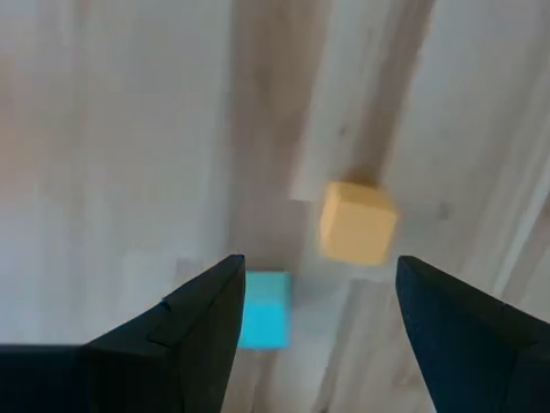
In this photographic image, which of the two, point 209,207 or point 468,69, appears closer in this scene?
point 468,69

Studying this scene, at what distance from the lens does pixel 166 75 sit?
18.1 centimetres

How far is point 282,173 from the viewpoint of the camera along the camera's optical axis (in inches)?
7.65

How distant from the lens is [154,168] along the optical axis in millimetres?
198

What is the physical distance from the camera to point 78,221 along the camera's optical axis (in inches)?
8.32

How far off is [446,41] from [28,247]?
24.8cm

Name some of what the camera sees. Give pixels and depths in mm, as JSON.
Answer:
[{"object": "yellowish-orange block", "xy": [358, 221], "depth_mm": 169}, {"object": "teal block", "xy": [266, 309], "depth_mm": 185}]

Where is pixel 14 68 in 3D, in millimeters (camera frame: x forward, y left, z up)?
(184, 126, 67)

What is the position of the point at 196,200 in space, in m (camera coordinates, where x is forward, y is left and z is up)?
(0.202, 0.042, 0.003)

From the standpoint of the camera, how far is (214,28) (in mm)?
172

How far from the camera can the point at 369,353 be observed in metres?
0.232

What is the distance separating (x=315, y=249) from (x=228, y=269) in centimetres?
12.0

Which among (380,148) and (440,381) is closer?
(440,381)

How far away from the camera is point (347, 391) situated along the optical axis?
24.4 cm

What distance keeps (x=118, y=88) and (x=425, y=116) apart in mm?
151

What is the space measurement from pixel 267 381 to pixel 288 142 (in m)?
0.158

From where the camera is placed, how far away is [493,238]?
0.199 meters

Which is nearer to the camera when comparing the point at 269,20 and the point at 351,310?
the point at 269,20
